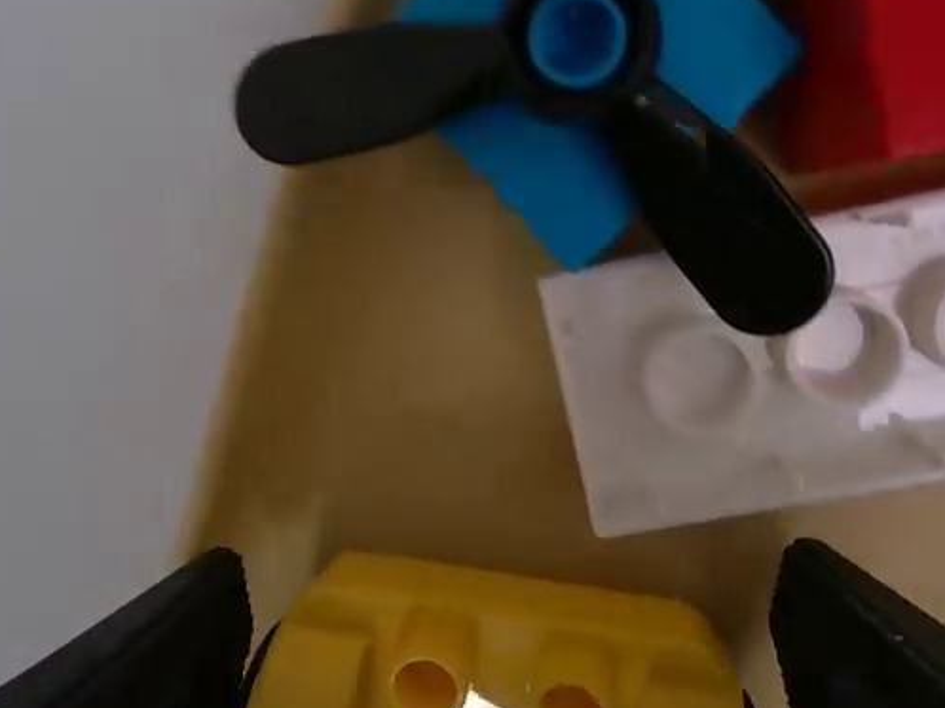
Horizontally, relative to the yellow block near <501, 672>, is the white strip near <835, 357> left or right in the picture?
A: left
B: right
B
quick one: does the white strip near <835, 357> move right or left to get to the blue block near <532, 177>?
A: right
B: left
B
If you use the black propeller near <577, 35> as a reference, is the white strip near <835, 357> on the left or the right in the photo?
A: right
B: left
A
For moving the blue block near <532, 177> to the white strip near <835, 357>, state the direction in the image: up or down.
A: down
B: up
A
